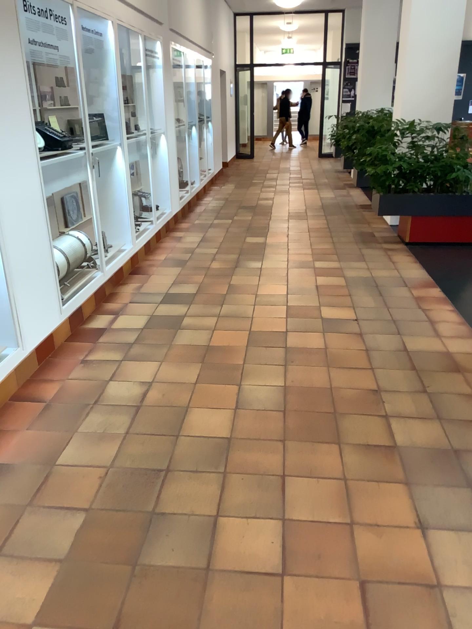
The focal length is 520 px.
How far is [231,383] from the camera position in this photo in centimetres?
293

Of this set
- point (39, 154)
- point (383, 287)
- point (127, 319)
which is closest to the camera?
point (39, 154)

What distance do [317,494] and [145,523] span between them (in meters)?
0.68

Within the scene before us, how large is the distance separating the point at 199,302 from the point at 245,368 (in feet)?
3.82

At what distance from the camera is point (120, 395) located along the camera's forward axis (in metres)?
2.83

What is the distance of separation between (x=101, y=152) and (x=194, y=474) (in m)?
2.75

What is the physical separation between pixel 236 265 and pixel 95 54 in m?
2.13

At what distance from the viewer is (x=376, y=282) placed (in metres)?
4.46

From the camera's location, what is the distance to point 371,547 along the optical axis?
1832 mm

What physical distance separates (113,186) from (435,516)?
134 inches

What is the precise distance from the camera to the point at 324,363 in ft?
10.3

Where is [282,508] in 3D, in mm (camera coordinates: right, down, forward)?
(185, 781, 2020)

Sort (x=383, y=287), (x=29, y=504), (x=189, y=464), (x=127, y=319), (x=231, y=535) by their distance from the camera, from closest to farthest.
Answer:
1. (x=231, y=535)
2. (x=29, y=504)
3. (x=189, y=464)
4. (x=127, y=319)
5. (x=383, y=287)

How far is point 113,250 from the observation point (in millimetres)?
4426

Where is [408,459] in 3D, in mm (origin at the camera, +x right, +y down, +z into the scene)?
(757, 664, 2275)

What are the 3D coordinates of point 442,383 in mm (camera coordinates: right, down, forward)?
(1150, 420, 2885)

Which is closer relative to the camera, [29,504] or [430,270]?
[29,504]

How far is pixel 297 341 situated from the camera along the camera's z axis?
3.41 meters

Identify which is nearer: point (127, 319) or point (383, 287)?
point (127, 319)

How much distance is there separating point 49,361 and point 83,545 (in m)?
1.60

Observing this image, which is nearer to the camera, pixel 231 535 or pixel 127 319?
pixel 231 535

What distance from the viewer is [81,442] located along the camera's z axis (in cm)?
244

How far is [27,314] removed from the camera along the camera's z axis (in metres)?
3.00
